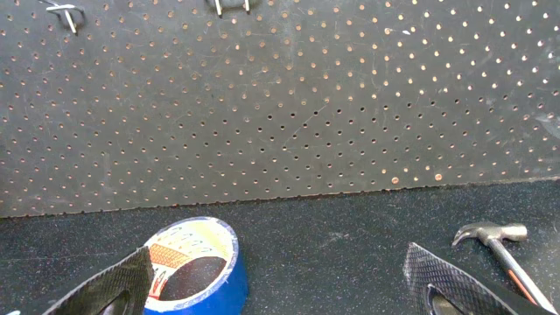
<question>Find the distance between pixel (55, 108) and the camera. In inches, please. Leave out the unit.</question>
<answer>12.9</answer>
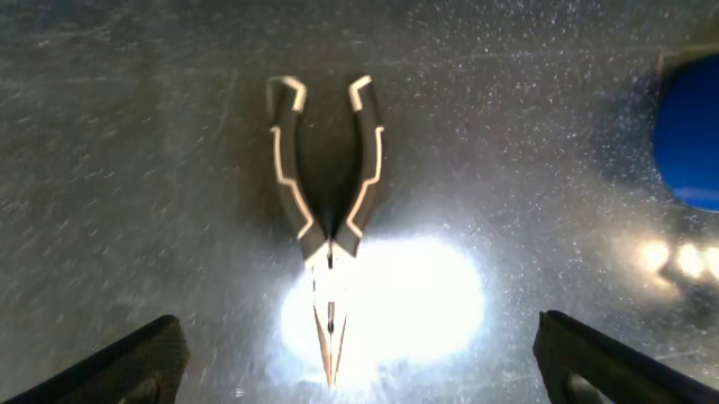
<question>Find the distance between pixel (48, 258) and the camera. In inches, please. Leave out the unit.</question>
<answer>7.4</answer>
